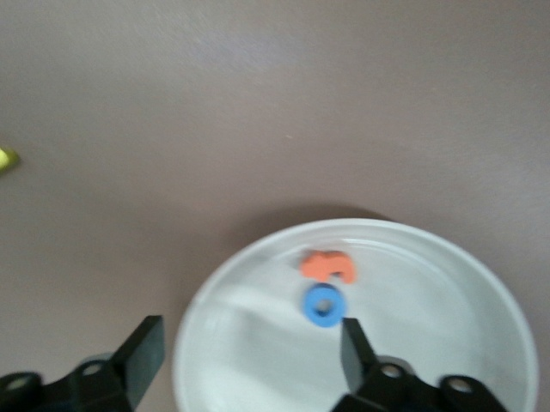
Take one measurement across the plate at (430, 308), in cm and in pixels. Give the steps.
Actual span ≈ 18.0 cm
Edges: (185, 315), (522, 315)
Apparent span = 522 - 185 = 337 px
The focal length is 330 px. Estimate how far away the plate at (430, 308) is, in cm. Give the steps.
Distance from the camera = focal length · actual span / apparent span = 330 · 18.0 / 337 = 17.6 cm
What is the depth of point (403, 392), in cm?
9.8
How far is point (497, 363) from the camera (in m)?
0.186
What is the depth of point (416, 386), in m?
0.105
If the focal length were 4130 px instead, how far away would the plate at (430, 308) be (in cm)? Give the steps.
Distance from the camera = focal length · actual span / apparent span = 4130 · 18.0 / 337 = 220.6 cm
